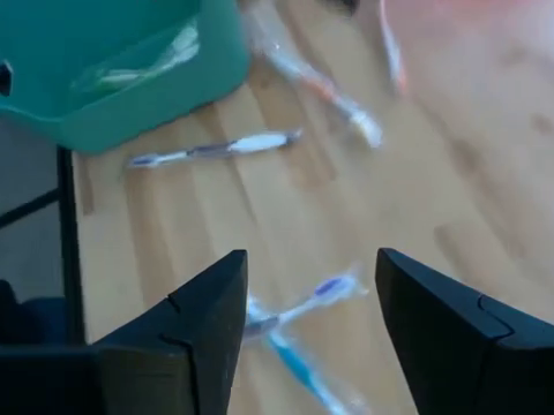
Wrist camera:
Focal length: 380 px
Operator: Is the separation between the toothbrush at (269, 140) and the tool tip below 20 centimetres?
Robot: Nope
